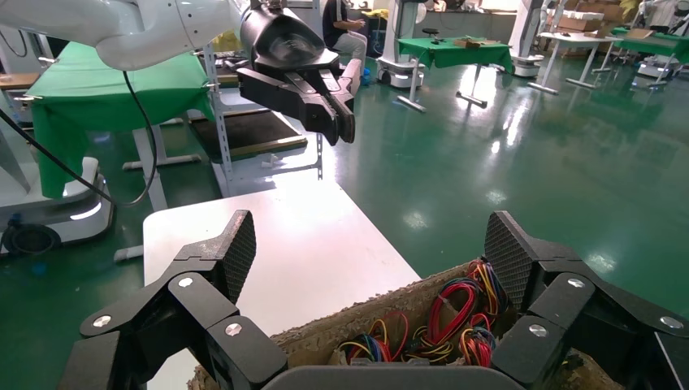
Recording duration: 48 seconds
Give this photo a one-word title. Robotics
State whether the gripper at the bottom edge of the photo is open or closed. Wide open
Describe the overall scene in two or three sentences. A gripper is held over a cardboard box of colourful bundled wires, next to a white tabletop. Behind it is a large indoor workspace with a shiny green floor, tables draped in green cloth and several white robots. A person is seated in the background.
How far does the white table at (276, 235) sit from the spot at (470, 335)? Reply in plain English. Best guess: 65 centimetres.
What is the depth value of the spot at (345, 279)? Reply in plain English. It's about 81 centimetres away.
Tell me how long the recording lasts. The recording lasts 48 seconds.
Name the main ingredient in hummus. Chickpeas
